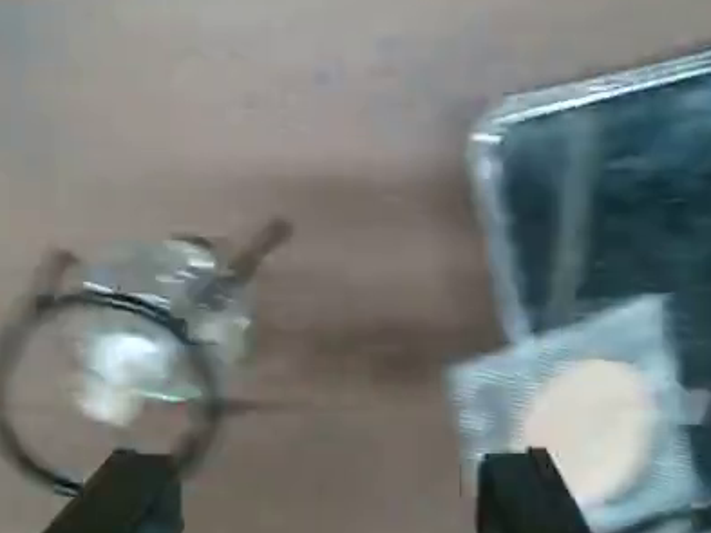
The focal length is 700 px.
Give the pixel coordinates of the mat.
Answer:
[590,418]

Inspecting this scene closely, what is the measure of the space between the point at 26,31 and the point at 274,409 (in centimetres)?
22.9

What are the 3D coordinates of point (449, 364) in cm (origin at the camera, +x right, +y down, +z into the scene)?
(5.1, 5.3, 38.2)

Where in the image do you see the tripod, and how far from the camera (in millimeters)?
(6,342), 375 millimeters

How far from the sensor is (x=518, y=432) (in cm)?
36.6

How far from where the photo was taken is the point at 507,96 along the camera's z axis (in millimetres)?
347

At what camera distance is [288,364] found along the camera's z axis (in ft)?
1.248

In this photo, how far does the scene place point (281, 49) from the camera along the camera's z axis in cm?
34.1

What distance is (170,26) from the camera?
0.338m

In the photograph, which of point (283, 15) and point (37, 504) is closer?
point (283, 15)

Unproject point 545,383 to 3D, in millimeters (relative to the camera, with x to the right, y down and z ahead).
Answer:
(99, 61, 363)

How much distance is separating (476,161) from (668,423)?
7.33 inches

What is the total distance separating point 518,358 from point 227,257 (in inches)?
6.23

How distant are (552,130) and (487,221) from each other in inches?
2.23

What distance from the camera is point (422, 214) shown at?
361 mm

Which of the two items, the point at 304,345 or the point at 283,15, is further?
the point at 304,345

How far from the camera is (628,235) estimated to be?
36.6cm

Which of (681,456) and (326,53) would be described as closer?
(326,53)

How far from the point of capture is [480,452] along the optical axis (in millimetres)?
365
